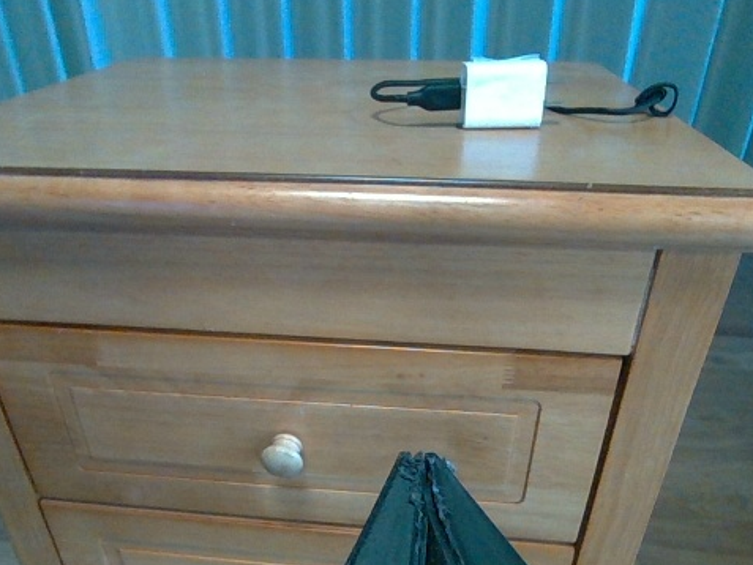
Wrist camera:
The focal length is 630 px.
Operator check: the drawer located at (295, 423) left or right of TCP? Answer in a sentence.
Relative to the end effector, the drawer located at (295, 423) falls on the left.
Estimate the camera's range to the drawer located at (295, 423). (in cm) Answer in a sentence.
The z-distance from the camera to the drawer located at (295, 423) is 37.6 centimetres.
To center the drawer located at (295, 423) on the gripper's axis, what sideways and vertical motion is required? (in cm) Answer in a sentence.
The sideways and vertical offset from the gripper's axis to the drawer located at (295, 423) is 4.2 centimetres left and 16.8 centimetres down.
